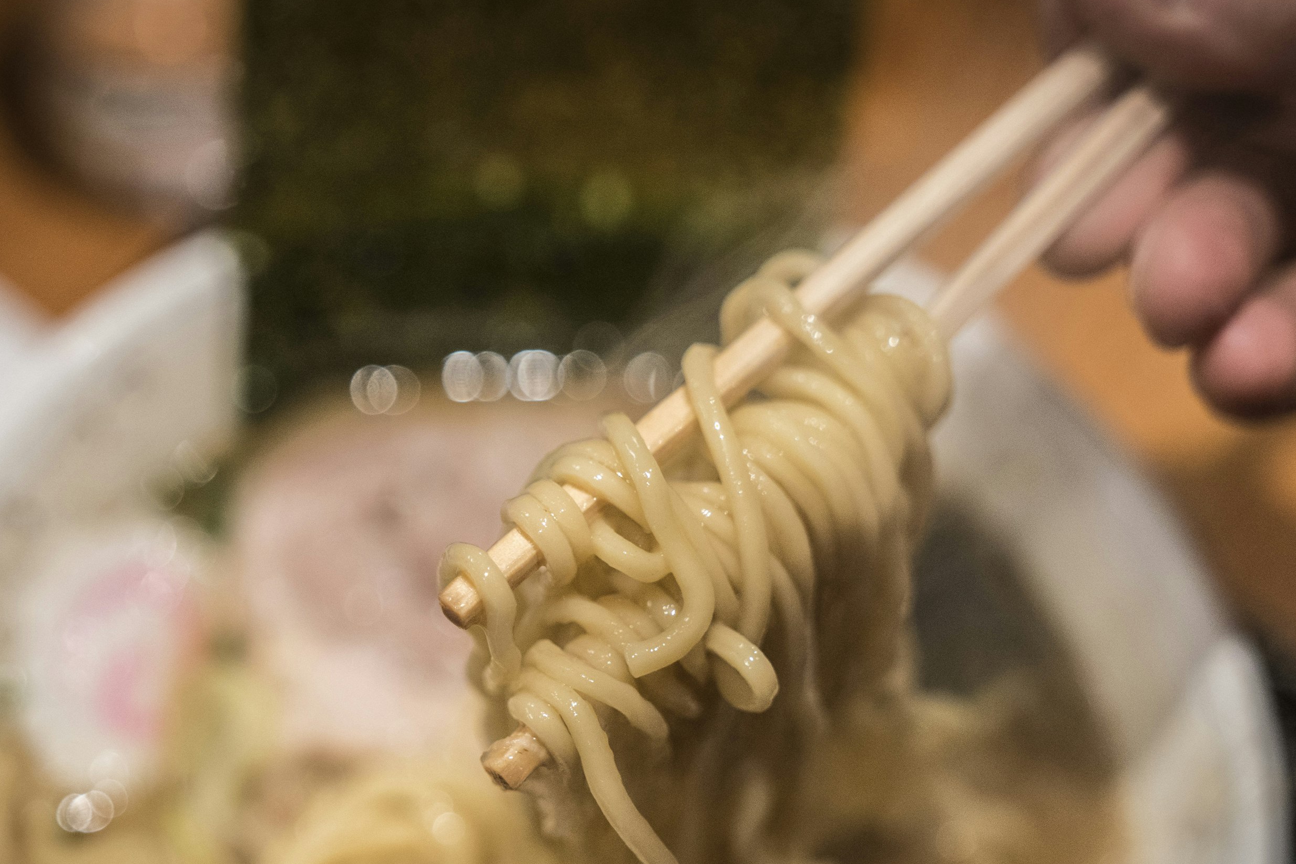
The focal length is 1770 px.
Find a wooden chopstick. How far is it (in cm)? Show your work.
Position in the image: (947, 307)
Endpoints: (480, 762), (1147, 89)
Size in pixels = √((1147 - 480)² + (762 - 89)²) = 948 px
Actual size ≈ 10.6 cm
Depth = focal length × actual size / size in pixels = 1770 × 10.6 / 948 = 19.8 cm
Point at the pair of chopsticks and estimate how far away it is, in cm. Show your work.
Position in the image: (880, 257)
Endpoints: (462, 626), (1116, 75)
Size in pixels = √((1116 - 462)² + (626 - 75)²) = 855 px
Actual size ≈ 9.4 cm
Depth = focal length × actual size / size in pixels = 1770 × 9.4 / 855 = 19.5 cm
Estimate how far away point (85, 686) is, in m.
0.277
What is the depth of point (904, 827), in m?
0.258
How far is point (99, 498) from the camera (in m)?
0.277
